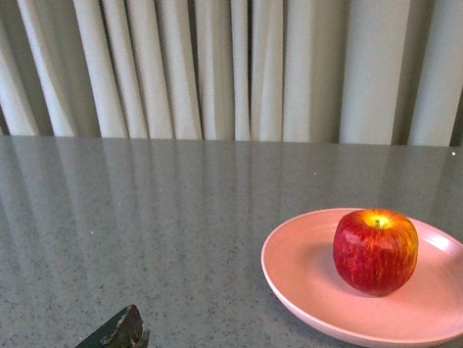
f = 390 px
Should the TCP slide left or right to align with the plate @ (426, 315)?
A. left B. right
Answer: B
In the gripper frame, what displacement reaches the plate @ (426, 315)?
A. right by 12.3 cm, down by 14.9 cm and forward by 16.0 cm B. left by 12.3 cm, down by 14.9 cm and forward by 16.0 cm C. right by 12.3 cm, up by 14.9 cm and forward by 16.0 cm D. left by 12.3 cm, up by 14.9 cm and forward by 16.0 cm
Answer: A
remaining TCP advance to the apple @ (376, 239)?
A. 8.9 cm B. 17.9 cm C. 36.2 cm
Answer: B
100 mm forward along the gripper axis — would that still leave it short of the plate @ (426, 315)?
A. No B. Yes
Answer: B
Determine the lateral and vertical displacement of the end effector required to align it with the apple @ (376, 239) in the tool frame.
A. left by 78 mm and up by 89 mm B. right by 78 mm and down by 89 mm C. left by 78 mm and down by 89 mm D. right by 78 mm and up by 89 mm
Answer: B
